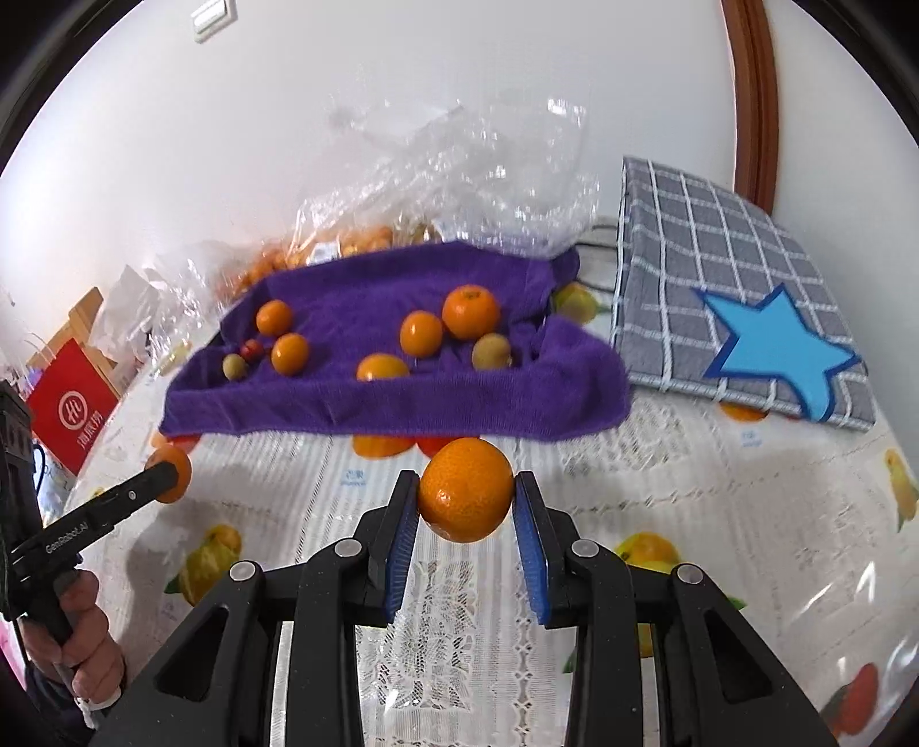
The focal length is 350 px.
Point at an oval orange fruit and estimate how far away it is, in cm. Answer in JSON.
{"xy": [374, 366], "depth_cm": 21.9}
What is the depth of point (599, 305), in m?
0.289
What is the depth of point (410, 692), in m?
0.110
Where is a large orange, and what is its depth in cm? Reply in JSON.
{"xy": [467, 483], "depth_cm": 10.6}
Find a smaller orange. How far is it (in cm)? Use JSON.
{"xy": [423, 330], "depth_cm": 24.7}
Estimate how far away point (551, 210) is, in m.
0.310
